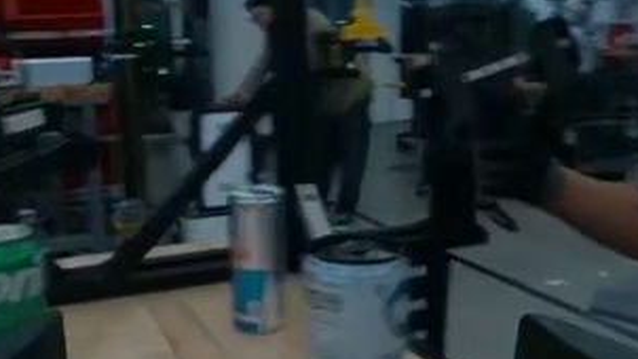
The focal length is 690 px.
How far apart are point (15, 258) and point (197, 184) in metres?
0.26

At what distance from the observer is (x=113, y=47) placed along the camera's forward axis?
383.7 centimetres

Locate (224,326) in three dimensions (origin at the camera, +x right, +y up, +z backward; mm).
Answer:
(-95, -147, -671)

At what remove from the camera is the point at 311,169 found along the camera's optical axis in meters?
0.84

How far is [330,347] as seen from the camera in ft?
1.20

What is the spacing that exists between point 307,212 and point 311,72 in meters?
0.17

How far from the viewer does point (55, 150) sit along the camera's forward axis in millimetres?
816

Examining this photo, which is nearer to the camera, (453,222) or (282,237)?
(282,237)

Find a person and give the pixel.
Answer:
[351, 93]

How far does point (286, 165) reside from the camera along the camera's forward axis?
32.58 inches

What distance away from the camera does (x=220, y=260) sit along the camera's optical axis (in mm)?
851

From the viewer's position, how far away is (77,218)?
3.23 meters

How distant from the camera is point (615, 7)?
479.6 centimetres

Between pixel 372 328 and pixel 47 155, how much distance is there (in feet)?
1.87

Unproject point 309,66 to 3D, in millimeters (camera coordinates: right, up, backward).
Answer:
(-14, 129, -805)

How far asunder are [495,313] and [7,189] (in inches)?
101.74
